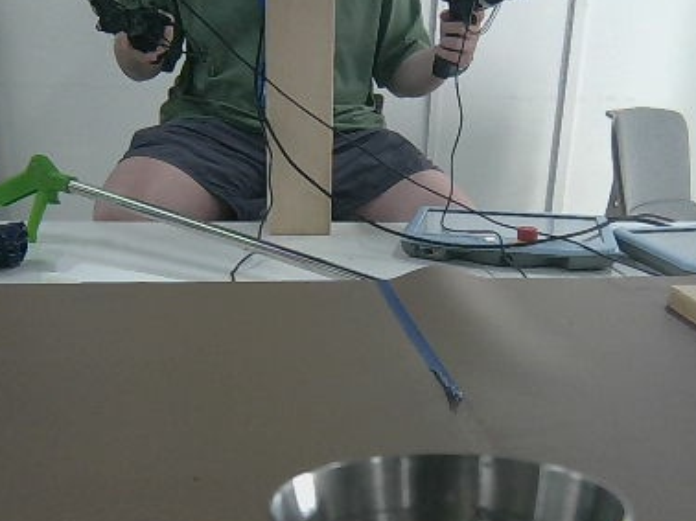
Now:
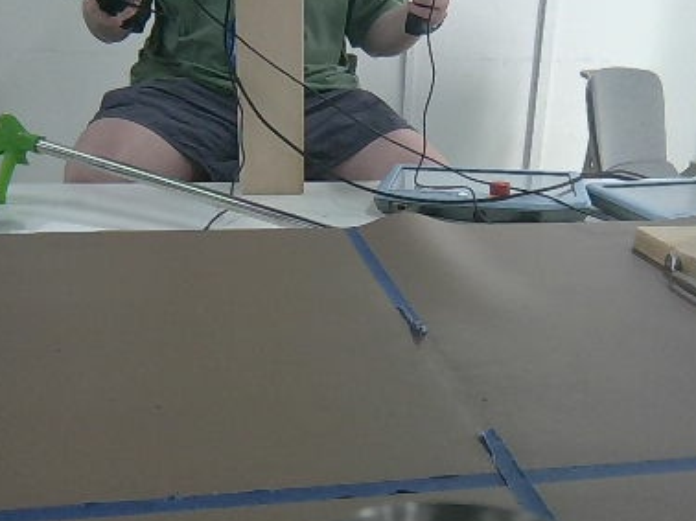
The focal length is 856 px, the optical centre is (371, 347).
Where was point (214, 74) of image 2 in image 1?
[242, 113]
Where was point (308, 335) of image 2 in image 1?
[343, 399]
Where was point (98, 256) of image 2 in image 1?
[132, 310]
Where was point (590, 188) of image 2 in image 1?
[617, 233]
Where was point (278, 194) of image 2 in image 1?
[305, 234]
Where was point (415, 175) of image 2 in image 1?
[441, 218]
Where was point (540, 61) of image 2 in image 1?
[564, 100]
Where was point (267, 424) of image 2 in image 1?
hidden
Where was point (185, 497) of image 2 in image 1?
out of view
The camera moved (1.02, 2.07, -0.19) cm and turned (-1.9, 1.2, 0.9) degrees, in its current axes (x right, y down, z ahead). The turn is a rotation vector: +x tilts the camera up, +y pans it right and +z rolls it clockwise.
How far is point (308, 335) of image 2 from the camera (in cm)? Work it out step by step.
Match in image 1: (343, 399)
Lens distortion: small
Corrected for the turn = (343, 399) rotated by (1.9, -1.2, -0.9) degrees = (326, 371)
Disparity in y = 371 − 335 = 36 px
Pixels from centre = 371 − 347 = 24 px
Depth = (focal length × move down − pixels from centre × move ahead) ÷ disparity = (856 × 2.07 − 24 × (-0.19)) ÷ 36 = (1771.92 − (-4.56)) ÷ 36 = 1776.48 ÷ 36 = 49.3 cm
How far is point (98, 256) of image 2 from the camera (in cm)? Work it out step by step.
Match in image 1: (132, 310)
Lens distortion: small
Corrected for the turn = (132, 310) rotated by (1.9, -1.2, -0.9) degrees = (111, 285)
Disparity in y = 285 − 256 = 29 px
Pixels from centre = 285 − 347 = -62 px
Depth = (focal length × move down − pixels from centre × move ahead) ÷ disparity = (856 × 2.07 − (-62) × (-0.19)) ÷ 29 = (1771.92 − 11.78) ÷ 29 = 1760.14 ÷ 29 = 60.7 cm
